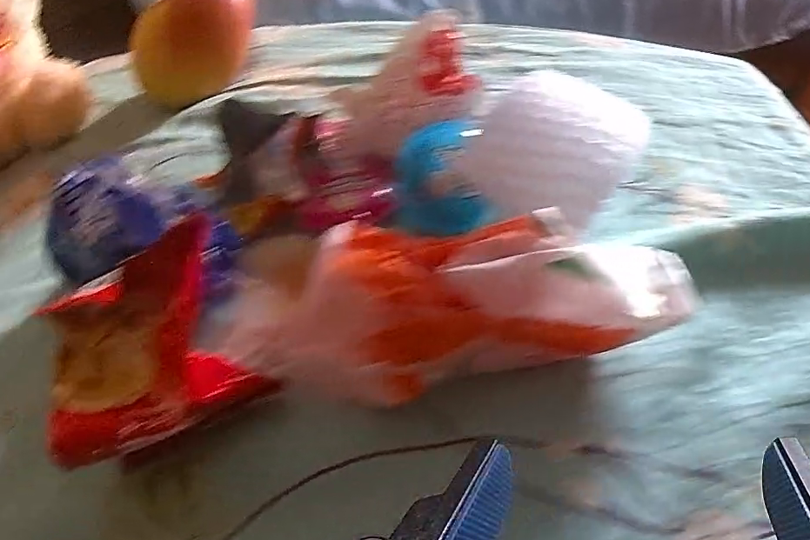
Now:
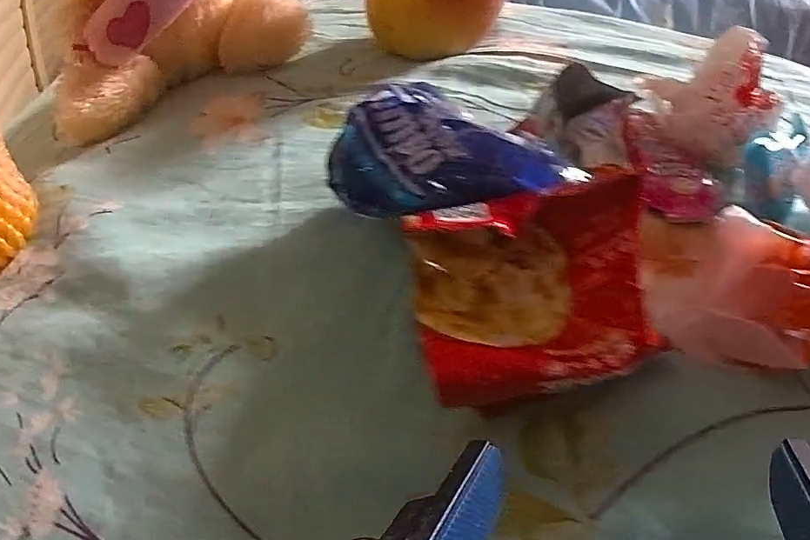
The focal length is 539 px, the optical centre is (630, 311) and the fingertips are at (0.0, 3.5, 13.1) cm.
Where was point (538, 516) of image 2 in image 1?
out of view
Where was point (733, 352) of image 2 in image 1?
[340, 389]
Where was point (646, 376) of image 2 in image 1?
[264, 422]
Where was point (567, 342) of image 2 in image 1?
[147, 401]
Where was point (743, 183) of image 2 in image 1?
[400, 188]
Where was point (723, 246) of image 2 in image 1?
[314, 271]
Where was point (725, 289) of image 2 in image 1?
[310, 320]
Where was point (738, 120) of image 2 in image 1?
[416, 115]
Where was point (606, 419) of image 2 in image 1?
[212, 471]
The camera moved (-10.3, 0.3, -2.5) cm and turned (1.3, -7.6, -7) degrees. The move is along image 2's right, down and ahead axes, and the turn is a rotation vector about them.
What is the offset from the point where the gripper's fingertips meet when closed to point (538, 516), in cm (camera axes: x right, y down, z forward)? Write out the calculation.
Match in image 1: out of view, so can't triangulate
Depth ≈ 13.4 cm
Right of the camera ≈ -2.4 cm
Down from the camera ≈ 5.4 cm
From the fingertips = (right, down, depth) - fingertips = (-2.4, 5.4, 13.4) - (0.0, 3.5, 13.1) = (-2.4, 1.9, 0.3) cm
Between the fingers? no
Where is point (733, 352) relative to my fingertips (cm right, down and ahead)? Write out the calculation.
Match in image 1: (340, 389)
Lens distortion: too large to triangulate
Depth ≈ 17.7 cm
Right of the camera = (x - centre x) × depth / focal length = (733 - 630) × 17.7 / 539 = 3.4 cm
Down from the camera = (y - centre y) × depth / focal length = (352 - 311) × 17.7 / 539 = 1.3 cm
From the fingertips = (right, down, depth) - fingertips = (3.4, 1.3, 17.7) - (0.0, 3.5, 13.1) = (3.4, -2.2, 4.6) cm
Between the fingers? no
